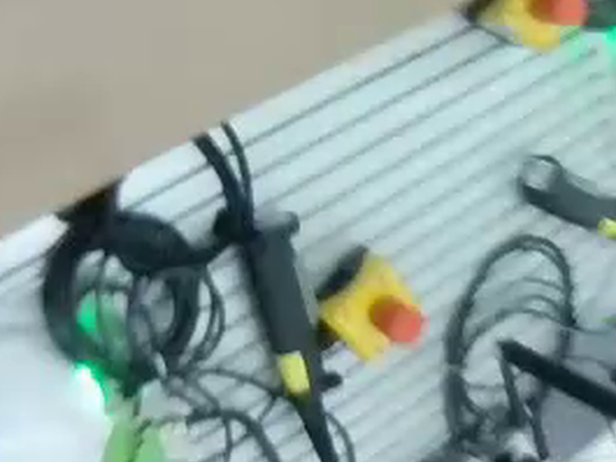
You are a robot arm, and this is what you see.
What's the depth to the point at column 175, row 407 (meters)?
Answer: Approximately 0.723m.
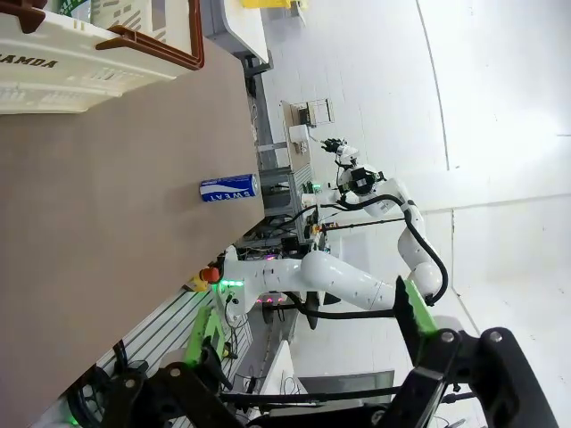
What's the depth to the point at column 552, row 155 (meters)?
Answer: Approximately 3.283m.
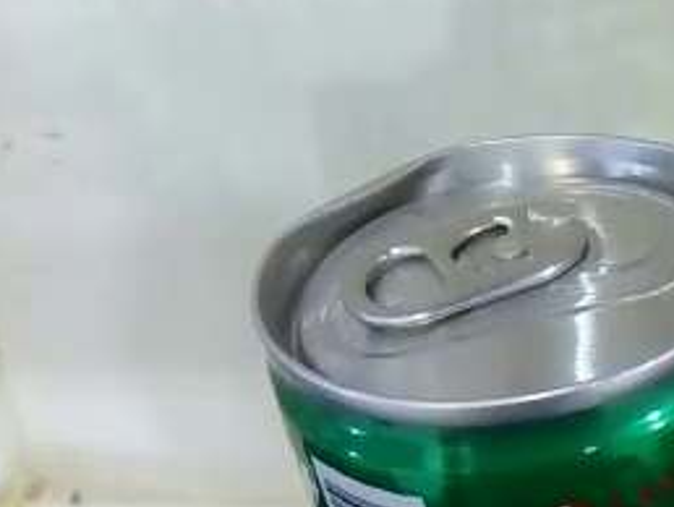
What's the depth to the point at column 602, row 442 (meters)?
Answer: Approximately 0.090m.
